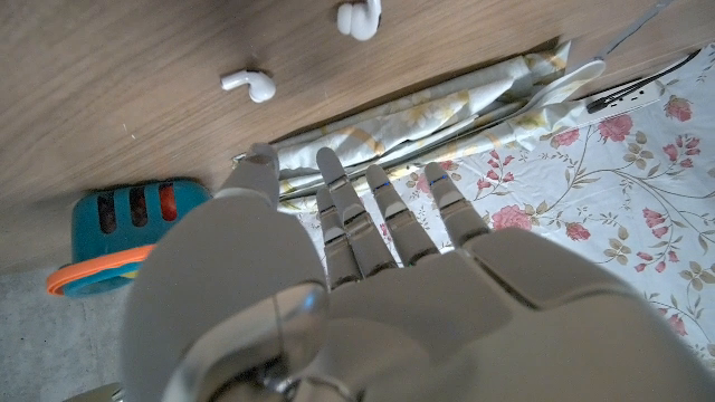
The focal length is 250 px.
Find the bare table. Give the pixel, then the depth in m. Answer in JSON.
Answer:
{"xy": [113, 67], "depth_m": 0.129}

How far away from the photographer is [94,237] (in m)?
0.254

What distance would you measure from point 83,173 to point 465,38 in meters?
0.350

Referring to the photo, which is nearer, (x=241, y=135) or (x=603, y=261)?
(x=241, y=135)

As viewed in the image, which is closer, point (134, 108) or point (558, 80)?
point (134, 108)

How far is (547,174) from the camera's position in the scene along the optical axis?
0.547 meters

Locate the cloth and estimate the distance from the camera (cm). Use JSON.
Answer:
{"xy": [447, 106], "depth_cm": 22.4}

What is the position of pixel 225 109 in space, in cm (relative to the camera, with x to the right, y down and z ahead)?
(-10.0, -6.9, 19.4)

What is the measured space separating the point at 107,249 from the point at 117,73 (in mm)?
202

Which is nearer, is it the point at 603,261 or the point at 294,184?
the point at 294,184

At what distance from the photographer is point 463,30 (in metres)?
0.181

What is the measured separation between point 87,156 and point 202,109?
11.0 centimetres

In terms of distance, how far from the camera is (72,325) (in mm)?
708

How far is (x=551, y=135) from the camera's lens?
0.548 meters

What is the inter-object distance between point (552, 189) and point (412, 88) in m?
0.487

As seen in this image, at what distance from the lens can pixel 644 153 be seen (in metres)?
0.500

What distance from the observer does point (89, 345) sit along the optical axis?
73.2 centimetres

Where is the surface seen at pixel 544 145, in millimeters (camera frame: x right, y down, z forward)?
(427, -124, 551)

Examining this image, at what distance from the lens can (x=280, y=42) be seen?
14.4cm
